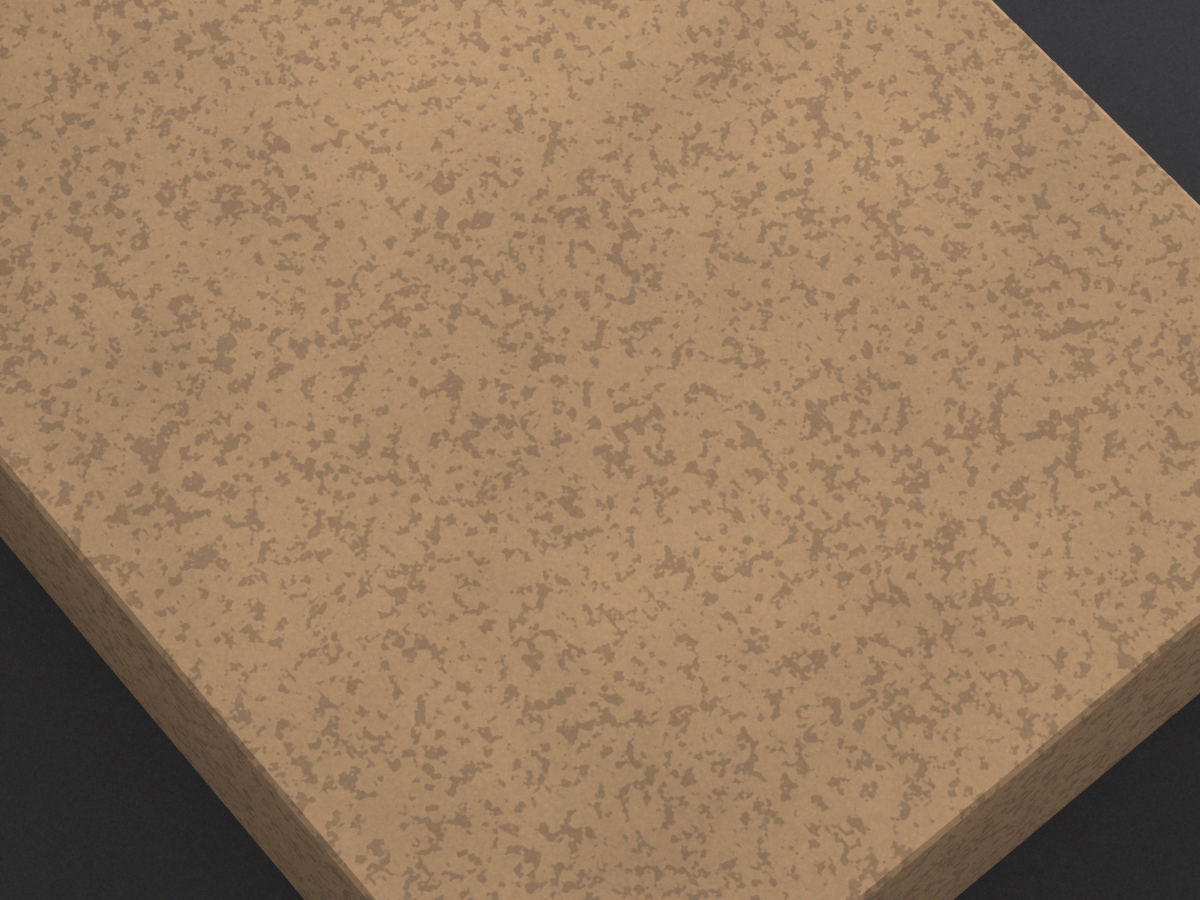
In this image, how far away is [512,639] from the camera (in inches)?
20.73

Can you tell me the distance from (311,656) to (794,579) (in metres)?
0.070

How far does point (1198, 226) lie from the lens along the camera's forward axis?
0.554 metres

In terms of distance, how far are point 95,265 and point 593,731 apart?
10.5 cm

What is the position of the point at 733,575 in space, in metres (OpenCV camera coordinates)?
(0.019, 0.018, 0.531)

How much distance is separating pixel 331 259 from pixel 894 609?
0.100 metres

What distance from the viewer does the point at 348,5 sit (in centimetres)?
56.8

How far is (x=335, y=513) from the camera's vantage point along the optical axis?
534mm

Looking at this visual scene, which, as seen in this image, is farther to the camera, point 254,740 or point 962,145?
point 962,145

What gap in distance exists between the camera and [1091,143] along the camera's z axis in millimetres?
559

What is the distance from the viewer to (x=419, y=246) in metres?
0.551

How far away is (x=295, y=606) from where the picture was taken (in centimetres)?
52.8

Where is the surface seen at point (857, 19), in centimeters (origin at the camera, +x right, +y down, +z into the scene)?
(4.0, -6.7, 56.8)

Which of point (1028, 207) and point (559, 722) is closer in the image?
point (559, 722)

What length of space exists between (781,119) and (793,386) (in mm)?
45

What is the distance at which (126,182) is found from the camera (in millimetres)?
555

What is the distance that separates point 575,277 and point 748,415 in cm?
3.4

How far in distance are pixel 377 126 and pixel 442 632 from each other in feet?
0.272

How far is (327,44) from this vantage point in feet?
1.854

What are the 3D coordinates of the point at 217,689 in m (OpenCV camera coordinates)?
(-0.055, 0.034, 0.523)
